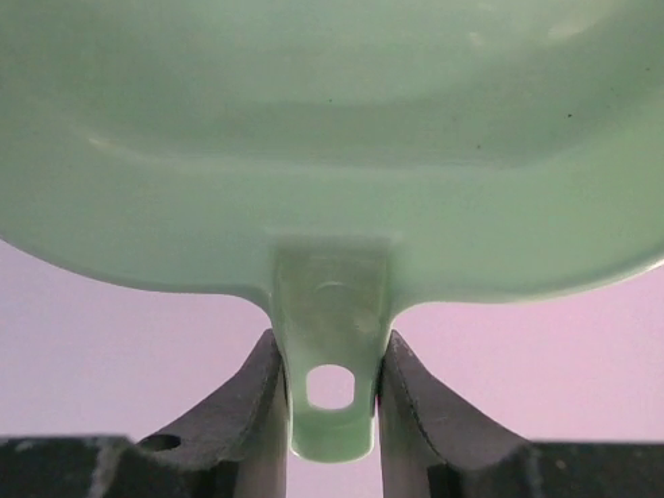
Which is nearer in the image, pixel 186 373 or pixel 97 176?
pixel 97 176

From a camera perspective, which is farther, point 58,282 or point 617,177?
point 58,282

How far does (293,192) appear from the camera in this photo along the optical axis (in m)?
0.12

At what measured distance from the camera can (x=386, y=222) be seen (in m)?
0.13

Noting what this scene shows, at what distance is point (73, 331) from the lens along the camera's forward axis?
29.1cm

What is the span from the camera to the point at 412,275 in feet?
0.43

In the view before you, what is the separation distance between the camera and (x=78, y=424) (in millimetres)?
291

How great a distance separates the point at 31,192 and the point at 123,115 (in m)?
0.03

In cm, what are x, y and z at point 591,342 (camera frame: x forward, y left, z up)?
(33.5, -16.7, -6.0)

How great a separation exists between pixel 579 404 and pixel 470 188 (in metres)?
0.27

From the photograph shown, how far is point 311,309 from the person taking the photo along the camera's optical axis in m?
0.12

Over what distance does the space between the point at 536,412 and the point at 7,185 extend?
12.48 inches

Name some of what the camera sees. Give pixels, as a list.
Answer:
- pale green dustpan [332,108]

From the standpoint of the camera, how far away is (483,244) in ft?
0.43

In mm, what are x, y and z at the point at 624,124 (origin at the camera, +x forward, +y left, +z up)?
(110, -61, 26)

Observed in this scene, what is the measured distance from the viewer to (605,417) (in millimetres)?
336

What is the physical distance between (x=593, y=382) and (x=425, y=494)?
1.074ft
